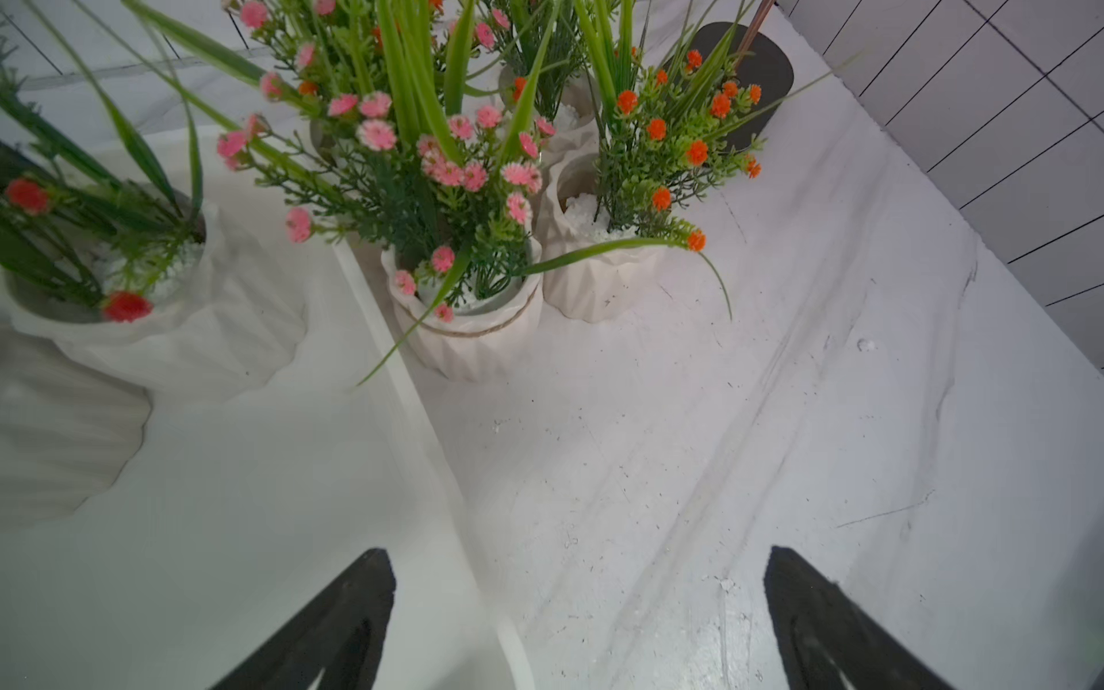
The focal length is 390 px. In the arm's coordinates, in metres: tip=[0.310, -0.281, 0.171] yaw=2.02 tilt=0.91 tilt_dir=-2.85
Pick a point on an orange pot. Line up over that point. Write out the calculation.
Orange pot: pixel (596, 286)
Where the gripper would land: (517, 546)
Offset right in the image ≈ 0.039 m
Offset up in the image ≈ 0.142 m
Image right, in the arm's axes = (cos(yaw), sin(yaw)) = (cos(2.02), sin(2.02)) = (-0.434, 0.901)
Image up, in the arm's axes = (-sin(yaw), cos(yaw)) = (-0.901, -0.434)
Move = offset right * image right + offset up * image up = 0.039 * (-0.434, 0.901) + 0.142 * (-0.901, -0.434) = (-0.145, -0.026) m
Goal = tip + move = (0.310, -0.281) + (-0.145, -0.026) = (0.165, -0.307) m
Distance to move = sqrt((-0.145)^2 + (-0.026)^2) = 0.147 m
Already lined up (within 0.02 m)? 0.147 >= 0.02, so no
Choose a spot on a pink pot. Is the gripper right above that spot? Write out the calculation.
Pink pot: pixel (471, 341)
Where the gripper would land: (517, 546)
Offset right in the image ≈ -0.034 m
Offset up in the image ≈ 0.092 m
Image right, in the arm's axes = (cos(yaw), sin(yaw)) = (cos(2.02), sin(2.02)) = (-0.434, 0.901)
Image up, in the arm's axes = (-sin(yaw), cos(yaw)) = (-0.901, -0.434)
Move = offset right * image right + offset up * image up = -0.034 * (-0.434, 0.901) + 0.092 * (-0.901, -0.434) = (-0.068, -0.071) m
Goal = tip + move = (0.310, -0.281) + (-0.068, -0.071) = (0.242, -0.352) m
Distance to move = sqrt((-0.068)^2 + (-0.071)^2) = 0.098 m
Lined up (within 0.02 m)? 0.098 >= 0.02, so no
